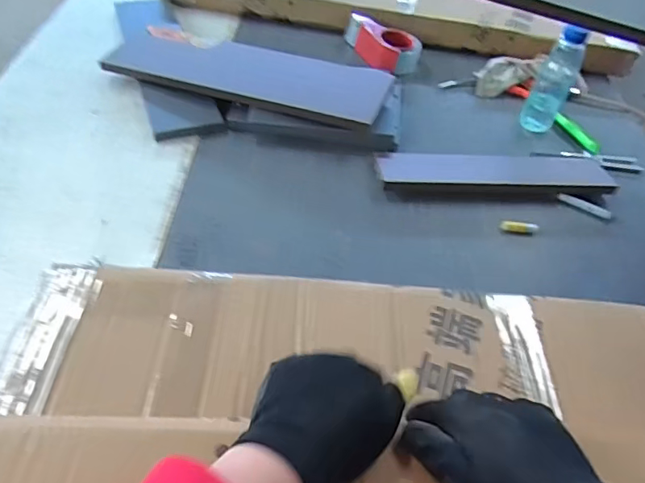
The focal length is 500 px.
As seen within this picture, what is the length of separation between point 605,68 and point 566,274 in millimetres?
664

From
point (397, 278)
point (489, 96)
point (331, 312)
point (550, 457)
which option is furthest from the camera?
point (489, 96)

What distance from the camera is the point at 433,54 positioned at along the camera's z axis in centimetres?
113.9

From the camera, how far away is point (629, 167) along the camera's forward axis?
3.024ft

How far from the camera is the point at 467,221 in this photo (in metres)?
0.781

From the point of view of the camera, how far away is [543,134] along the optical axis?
0.957 m

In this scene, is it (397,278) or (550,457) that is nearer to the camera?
(550,457)

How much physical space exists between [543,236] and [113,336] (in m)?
0.618

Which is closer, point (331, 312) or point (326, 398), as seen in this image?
point (326, 398)

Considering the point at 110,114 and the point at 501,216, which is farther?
the point at 110,114

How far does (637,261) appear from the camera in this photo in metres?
0.766

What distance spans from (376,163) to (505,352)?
1.400 ft

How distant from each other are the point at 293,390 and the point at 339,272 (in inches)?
15.13

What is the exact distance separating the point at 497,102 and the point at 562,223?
33.3cm

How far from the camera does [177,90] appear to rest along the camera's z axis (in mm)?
931

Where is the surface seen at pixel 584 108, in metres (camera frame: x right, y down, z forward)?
(0.544, -0.277, 1.046)

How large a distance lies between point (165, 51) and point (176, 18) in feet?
0.639

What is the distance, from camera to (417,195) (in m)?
0.815

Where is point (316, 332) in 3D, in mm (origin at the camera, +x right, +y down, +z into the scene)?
(-6, 88, 487)

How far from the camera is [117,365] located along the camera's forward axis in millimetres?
446

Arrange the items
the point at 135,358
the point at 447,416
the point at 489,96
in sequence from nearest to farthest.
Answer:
1. the point at 447,416
2. the point at 135,358
3. the point at 489,96

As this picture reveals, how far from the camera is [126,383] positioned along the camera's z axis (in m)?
0.433

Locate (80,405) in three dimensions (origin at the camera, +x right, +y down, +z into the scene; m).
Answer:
(-0.199, 0.135, 0.415)
